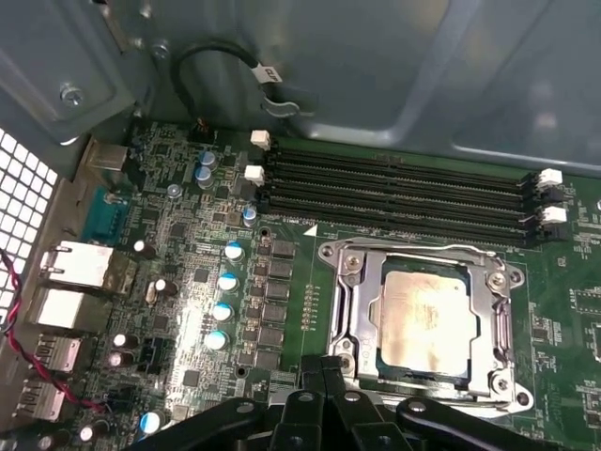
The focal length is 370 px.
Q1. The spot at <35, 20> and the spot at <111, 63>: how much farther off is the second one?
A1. It's 2.9 cm deeper.

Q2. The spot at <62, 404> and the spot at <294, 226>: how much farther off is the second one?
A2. It's 4.3 cm deeper.

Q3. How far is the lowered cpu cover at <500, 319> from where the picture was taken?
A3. Roughly 17.1 cm from the viewpoint.

